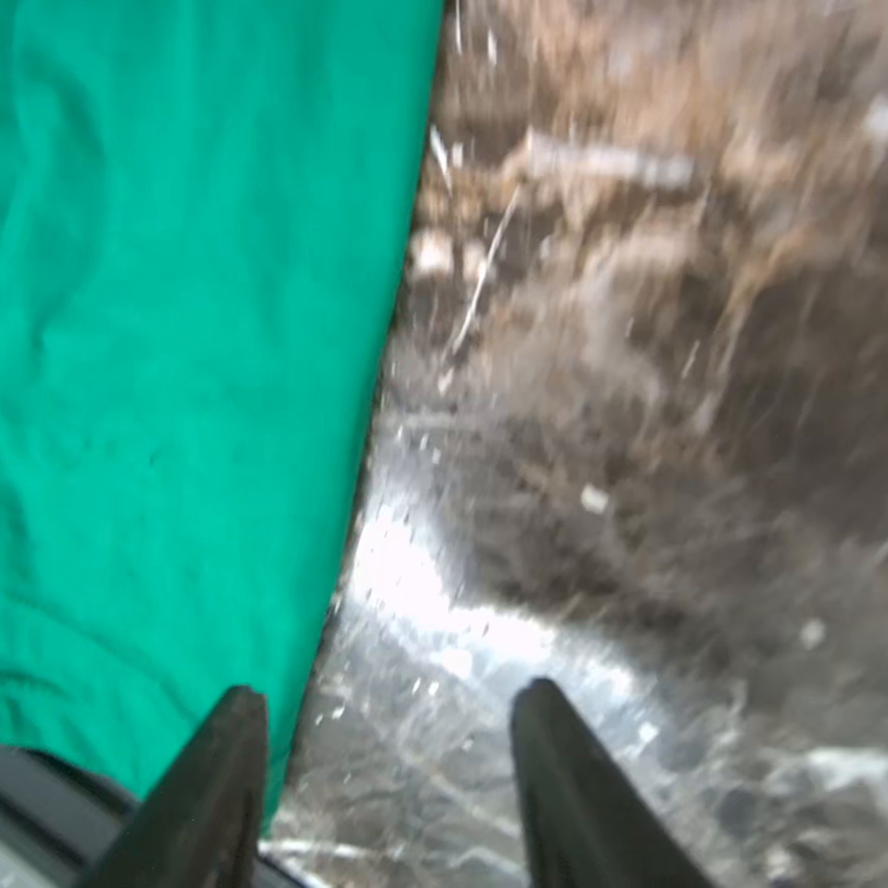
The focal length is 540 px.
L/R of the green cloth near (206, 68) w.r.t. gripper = Left.
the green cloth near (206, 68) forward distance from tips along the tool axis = 0.14 metres.
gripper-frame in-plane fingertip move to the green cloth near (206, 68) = Left 0.06 metres / up 0.10 metres.
